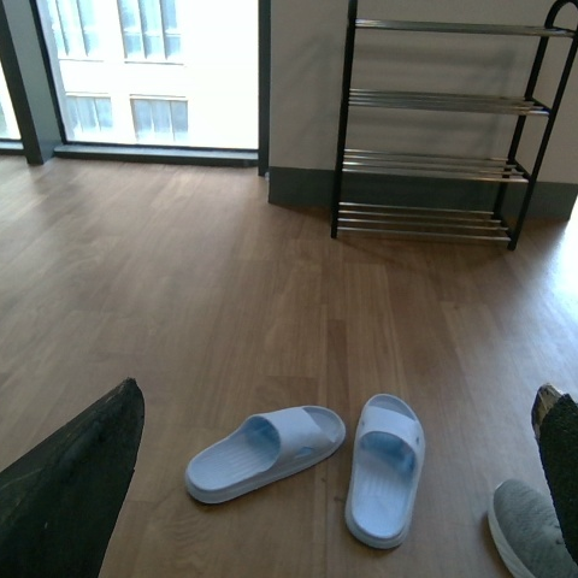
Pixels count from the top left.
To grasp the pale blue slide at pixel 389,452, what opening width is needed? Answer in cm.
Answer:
8.8
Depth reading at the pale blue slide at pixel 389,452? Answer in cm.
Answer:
67.4
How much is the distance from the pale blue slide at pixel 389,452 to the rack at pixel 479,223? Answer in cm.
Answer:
94.5
